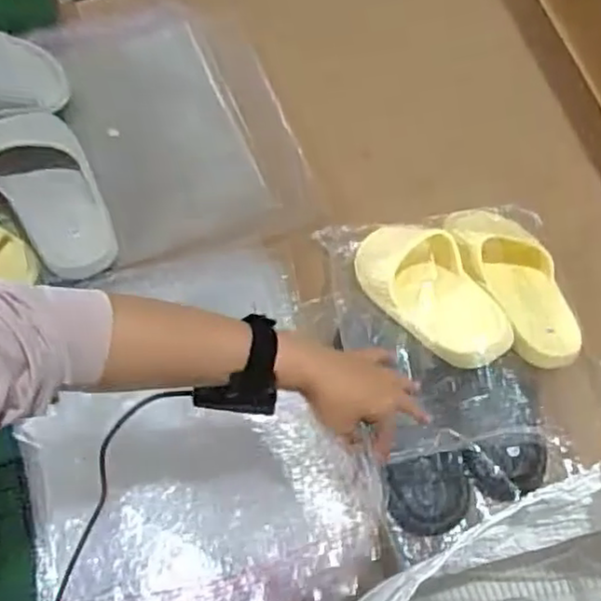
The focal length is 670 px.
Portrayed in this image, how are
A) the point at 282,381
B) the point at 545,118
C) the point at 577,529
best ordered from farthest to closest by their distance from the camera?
the point at 545,118 > the point at 282,381 > the point at 577,529

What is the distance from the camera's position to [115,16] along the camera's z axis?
1001mm

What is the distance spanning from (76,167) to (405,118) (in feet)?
1.308

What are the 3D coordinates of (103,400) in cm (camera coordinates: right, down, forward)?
(-20.3, 10.9, 73.7)

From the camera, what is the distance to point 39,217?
33.52 inches

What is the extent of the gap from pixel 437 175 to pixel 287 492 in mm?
452

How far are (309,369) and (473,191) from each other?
0.443 metres

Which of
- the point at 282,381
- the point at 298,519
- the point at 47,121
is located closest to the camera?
the point at 282,381

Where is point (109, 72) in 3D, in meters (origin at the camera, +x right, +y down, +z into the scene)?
(-0.237, -0.284, 0.966)

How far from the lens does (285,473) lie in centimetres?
68.3

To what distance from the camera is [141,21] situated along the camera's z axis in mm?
994

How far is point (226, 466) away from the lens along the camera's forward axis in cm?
70.9

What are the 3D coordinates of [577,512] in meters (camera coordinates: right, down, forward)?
(0.176, 0.135, 0.394)

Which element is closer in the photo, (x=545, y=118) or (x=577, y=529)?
(x=577, y=529)

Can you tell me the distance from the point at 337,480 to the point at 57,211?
18.36 inches

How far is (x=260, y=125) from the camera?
0.910 m

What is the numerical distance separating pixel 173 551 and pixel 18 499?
6.87 inches

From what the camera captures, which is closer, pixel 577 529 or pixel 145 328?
pixel 577 529

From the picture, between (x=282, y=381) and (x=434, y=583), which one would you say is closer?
(x=434, y=583)

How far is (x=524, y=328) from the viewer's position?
27.15 inches

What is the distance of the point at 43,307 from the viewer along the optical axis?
0.446 m

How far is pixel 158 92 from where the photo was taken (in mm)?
950
